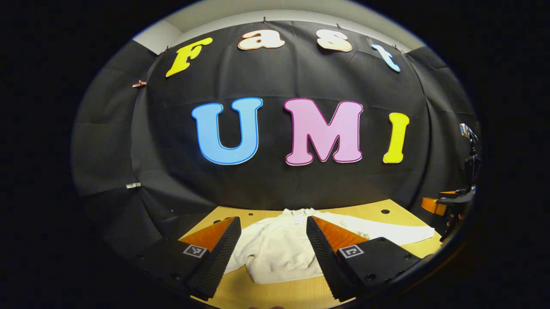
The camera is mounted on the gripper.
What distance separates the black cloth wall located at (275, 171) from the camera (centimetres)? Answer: 60.7
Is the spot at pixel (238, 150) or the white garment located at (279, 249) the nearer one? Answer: white garment located at (279, 249)
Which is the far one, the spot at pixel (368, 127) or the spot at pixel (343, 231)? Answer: spot at pixel (368, 127)
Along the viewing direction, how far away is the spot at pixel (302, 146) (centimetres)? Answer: 55.5
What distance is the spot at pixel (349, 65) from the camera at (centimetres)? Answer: 42.6
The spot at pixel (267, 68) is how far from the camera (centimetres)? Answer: 49.1
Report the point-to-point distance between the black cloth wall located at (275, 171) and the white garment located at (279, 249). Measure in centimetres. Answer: 37.3
